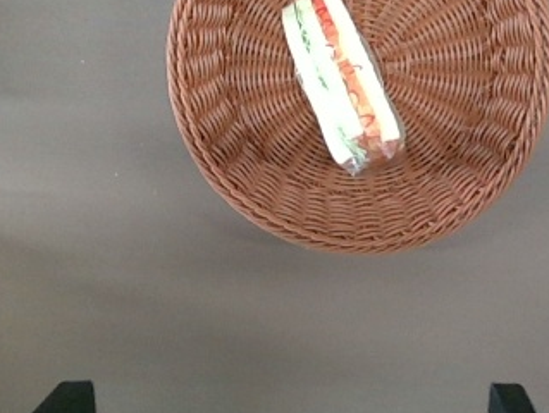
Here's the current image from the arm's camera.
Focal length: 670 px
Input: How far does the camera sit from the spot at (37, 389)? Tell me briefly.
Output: The camera is 676 millimetres from the spot at (37, 389).
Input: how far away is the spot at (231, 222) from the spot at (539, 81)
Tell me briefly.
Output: ~287 millimetres
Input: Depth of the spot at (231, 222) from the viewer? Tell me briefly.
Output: I'd say 603 millimetres.
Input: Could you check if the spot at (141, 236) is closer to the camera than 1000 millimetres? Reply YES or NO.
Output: YES
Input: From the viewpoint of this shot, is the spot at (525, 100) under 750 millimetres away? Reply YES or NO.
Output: YES
